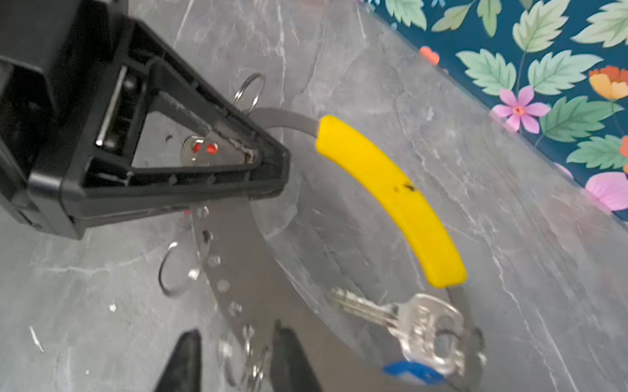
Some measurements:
the surface at (533, 387)–the surface at (15, 256) distance: 407 mm
the surface at (533, 387) depth: 382 mm
the surface at (541, 269) range from camera: 448 mm
depth to the surface at (31, 360): 260 mm
range the surface at (402, 223) to the surface at (211, 264): 80 mm
